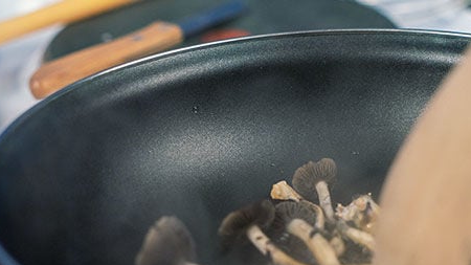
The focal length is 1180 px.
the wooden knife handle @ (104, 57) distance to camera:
55.7 cm.
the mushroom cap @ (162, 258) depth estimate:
41.2 cm.
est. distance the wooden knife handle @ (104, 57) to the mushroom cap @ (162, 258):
17.6 cm.
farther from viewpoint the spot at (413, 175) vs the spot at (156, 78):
The spot at (156, 78).
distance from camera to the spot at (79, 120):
41.9 cm.
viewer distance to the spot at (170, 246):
41.3 cm.
